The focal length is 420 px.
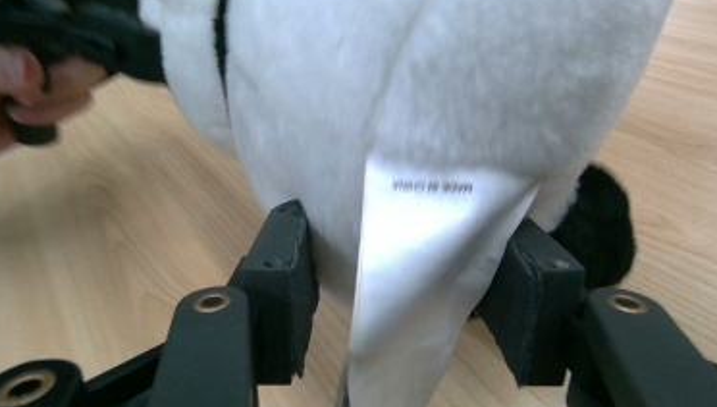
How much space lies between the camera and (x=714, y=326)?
0.562ft

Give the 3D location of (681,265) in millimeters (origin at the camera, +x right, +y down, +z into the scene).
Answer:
(149, 28, 191)

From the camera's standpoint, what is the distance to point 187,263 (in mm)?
260

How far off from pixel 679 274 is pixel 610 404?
167 mm

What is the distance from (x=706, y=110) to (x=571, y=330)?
0.854ft

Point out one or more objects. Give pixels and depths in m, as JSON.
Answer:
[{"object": "white label", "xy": [434, 265], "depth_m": 0.079}]

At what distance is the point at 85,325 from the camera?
245 millimetres

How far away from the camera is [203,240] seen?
27.0cm

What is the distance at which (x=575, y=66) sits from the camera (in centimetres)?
8.2

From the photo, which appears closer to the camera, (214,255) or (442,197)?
(442,197)

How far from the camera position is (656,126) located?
249 mm

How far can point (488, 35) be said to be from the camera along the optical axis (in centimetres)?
8.2

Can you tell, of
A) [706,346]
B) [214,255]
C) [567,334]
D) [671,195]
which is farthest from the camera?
[214,255]

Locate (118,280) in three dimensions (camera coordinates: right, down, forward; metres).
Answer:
(-0.152, 0.049, 0.264)

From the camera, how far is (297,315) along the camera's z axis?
0.08 metres

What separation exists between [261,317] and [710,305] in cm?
19.8

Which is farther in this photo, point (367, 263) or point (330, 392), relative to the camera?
point (330, 392)
